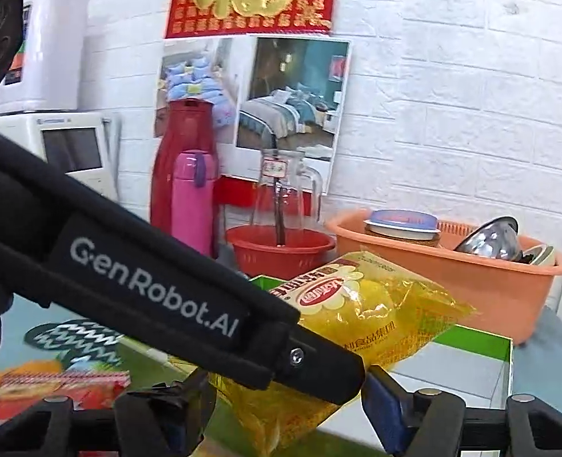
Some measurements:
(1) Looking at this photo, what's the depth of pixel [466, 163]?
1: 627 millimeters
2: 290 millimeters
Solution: 1
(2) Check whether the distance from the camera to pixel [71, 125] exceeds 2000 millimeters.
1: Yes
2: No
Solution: 2
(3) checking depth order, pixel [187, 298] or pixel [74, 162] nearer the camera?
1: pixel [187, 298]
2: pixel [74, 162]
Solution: 1
